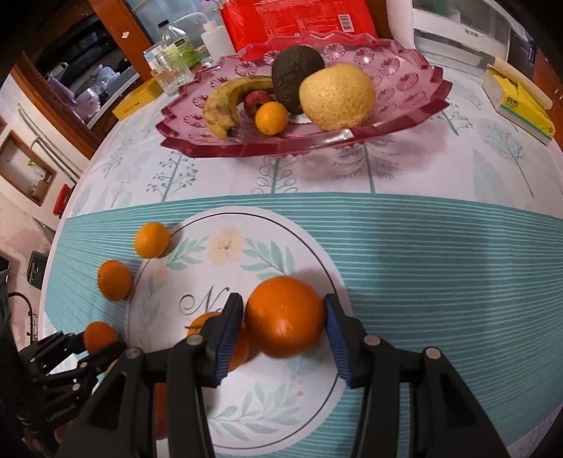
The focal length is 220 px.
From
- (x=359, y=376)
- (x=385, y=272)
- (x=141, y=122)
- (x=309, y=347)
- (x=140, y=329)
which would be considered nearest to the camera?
(x=359, y=376)

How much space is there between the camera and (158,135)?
0.285 meters

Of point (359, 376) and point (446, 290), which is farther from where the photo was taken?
point (446, 290)

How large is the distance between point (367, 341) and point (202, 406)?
64 mm

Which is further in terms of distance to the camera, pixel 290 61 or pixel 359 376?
pixel 290 61

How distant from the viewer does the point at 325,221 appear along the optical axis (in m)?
0.153

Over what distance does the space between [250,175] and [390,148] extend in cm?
13.2

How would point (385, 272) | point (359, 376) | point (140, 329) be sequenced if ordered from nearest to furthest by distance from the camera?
point (359, 376) → point (385, 272) → point (140, 329)

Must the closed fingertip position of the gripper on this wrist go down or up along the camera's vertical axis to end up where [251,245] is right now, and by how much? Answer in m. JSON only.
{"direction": "up", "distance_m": 0.034}

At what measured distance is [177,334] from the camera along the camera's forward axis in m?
0.146

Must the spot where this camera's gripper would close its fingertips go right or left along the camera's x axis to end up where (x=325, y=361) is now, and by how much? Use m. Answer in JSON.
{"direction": "right", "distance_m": 0.025}

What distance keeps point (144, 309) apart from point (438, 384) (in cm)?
21.6

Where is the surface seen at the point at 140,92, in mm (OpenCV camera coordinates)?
(-378, -400, 375)

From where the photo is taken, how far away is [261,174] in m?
0.185

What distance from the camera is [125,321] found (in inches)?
6.42

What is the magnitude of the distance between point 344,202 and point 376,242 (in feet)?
0.127

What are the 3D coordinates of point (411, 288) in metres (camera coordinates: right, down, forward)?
(0.084, 0.030, 0.120)

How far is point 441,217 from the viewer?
131 millimetres

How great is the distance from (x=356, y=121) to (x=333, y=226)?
8.9 cm

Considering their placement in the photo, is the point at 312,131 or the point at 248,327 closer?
the point at 248,327

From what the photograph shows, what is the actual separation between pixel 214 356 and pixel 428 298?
130 mm

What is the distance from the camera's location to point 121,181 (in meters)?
0.264

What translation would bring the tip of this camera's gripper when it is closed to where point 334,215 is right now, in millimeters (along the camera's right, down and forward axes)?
(37, -56, 24)

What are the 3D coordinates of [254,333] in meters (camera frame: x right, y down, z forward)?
(-0.014, 0.046, 0.102)

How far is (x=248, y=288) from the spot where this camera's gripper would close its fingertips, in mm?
31

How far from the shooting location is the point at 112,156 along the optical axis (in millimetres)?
329

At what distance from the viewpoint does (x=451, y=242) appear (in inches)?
4.80
